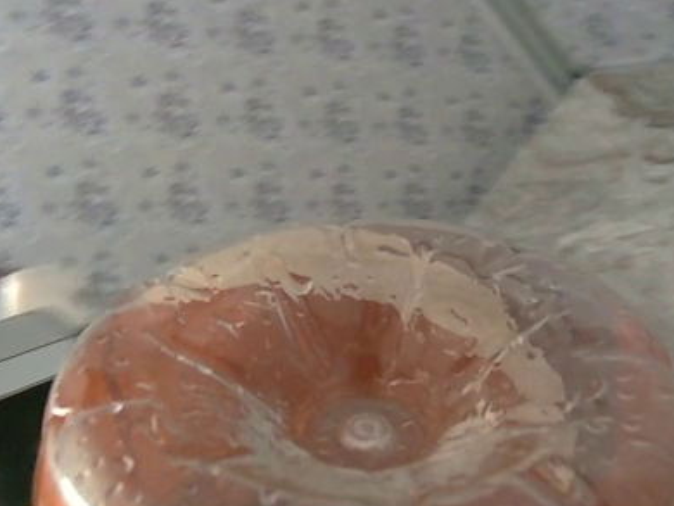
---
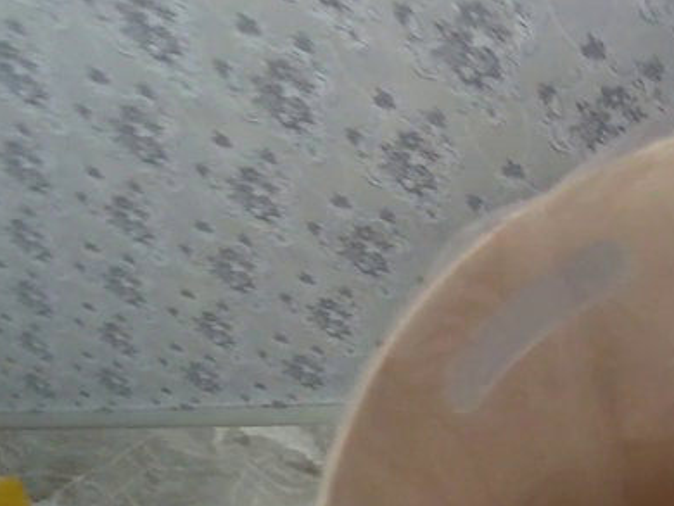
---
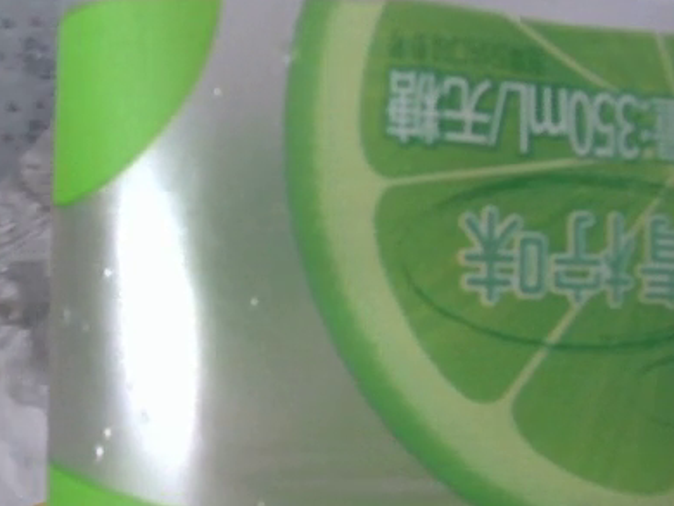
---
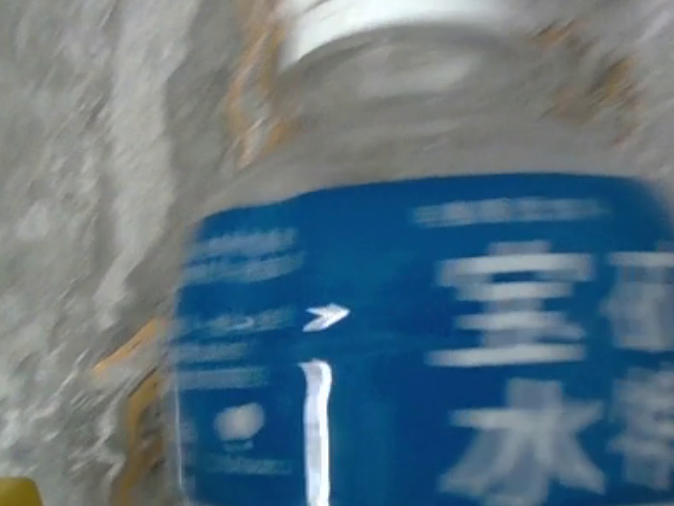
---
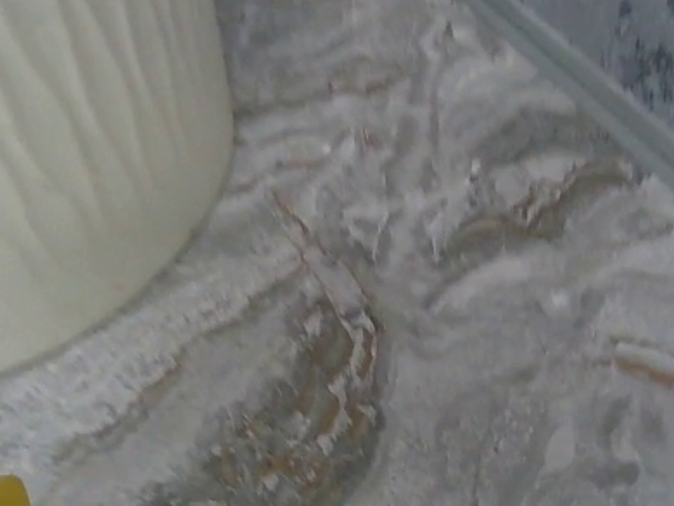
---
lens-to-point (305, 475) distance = 207 millimetres
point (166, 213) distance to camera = 247 millimetres
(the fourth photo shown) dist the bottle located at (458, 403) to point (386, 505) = 12 millimetres
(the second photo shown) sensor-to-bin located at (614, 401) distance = 269 millimetres
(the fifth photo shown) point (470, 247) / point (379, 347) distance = 54 millimetres
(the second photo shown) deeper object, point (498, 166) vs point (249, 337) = point (249, 337)
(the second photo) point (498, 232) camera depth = 227 millimetres
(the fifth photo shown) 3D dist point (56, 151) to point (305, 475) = 120 millimetres
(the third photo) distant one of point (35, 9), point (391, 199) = point (35, 9)
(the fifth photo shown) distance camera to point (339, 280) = 248 millimetres
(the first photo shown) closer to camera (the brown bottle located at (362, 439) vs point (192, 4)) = the brown bottle located at (362, 439)
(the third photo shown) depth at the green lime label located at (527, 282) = 54 millimetres
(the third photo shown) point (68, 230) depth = 54 millimetres
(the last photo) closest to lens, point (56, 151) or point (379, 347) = point (56, 151)
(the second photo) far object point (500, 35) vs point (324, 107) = point (324, 107)
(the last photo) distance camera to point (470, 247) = 252 millimetres
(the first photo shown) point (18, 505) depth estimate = 149 millimetres
